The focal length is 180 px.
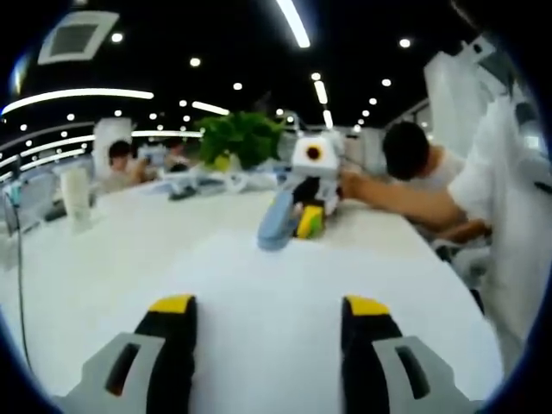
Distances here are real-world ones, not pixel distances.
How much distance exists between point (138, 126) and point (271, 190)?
642.2 centimetres

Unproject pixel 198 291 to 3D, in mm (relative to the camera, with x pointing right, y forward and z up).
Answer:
(-63, 133, -64)

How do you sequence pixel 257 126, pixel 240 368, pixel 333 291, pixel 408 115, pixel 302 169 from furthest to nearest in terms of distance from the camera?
pixel 408 115
pixel 257 126
pixel 302 169
pixel 333 291
pixel 240 368

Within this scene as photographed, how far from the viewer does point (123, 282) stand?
12.4cm

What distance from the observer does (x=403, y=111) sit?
12.627 feet

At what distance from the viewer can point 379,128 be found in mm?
4670

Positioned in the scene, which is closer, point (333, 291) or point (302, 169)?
point (333, 291)

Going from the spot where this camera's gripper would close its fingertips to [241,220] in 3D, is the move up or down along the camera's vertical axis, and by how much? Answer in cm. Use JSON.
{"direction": "up", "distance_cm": 3.9}

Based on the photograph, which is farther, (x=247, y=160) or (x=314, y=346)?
(x=247, y=160)

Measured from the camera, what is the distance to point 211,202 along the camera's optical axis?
16.69 inches

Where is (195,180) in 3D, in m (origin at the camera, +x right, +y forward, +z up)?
(-0.250, 0.534, 0.104)

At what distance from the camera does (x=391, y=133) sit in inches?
21.86

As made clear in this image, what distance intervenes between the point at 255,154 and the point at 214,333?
52.5 centimetres

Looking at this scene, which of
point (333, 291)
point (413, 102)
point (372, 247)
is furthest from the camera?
point (413, 102)

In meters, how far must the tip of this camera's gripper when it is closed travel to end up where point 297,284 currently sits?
0.03

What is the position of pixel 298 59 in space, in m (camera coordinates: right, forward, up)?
(0.462, 2.582, 2.977)

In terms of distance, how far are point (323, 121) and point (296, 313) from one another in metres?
5.77

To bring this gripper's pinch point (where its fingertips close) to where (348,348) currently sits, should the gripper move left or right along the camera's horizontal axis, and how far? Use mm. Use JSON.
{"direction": "right", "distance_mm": 39}

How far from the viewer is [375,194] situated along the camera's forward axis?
344 millimetres

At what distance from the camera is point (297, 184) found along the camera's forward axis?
0.29m

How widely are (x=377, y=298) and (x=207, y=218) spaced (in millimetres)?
282

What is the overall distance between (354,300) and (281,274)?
2.96 inches

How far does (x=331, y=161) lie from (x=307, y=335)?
246 millimetres

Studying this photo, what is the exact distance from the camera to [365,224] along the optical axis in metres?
0.27

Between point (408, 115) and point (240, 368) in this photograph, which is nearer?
point (240, 368)

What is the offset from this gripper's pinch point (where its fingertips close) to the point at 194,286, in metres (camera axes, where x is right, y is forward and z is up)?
(-0.066, 0.013, -0.012)

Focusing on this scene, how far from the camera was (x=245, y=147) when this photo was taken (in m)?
0.52
